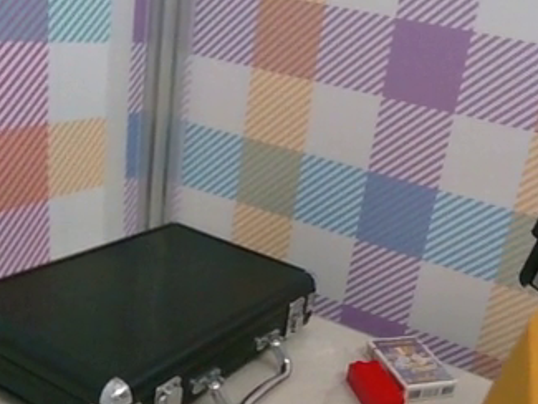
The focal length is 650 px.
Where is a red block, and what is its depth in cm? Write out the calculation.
Location: (373, 383)
Edges: (360, 399), (393, 377)
Span in pixels = √((393 - 360)² + (399 - 377)²) = 40 px
Actual span ≈ 3.8 cm
Distance = focal length · actual span / span in pixels = 650 · 3.8 / 40 = 61.8 cm
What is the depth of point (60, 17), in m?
0.692
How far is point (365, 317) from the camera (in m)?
0.825
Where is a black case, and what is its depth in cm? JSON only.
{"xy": [108, 336], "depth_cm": 51.7}
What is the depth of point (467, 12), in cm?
68.5
